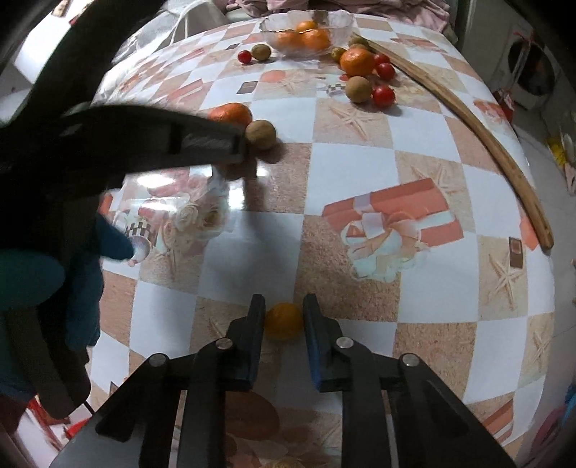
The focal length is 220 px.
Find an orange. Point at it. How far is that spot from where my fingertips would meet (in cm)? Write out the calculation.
Where the fingertips would meet: pixel (284, 306), depth ≈ 12.9 cm
Orange: pixel (284, 320), depth ≈ 11.2 cm
Ahead = object depth - fingertip depth = 11.2 - 12.9 = -1.7 cm
Right of the fingertips ≈ 0.0 cm
Down from the fingertips ≈ 0.3 cm
Distance = √(ahead² + right² + down²) = √((-1.7)² + 0.0² + 0.3²) = 1.7 cm
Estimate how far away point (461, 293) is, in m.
0.110
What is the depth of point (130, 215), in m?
0.181
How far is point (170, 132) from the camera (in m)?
0.052
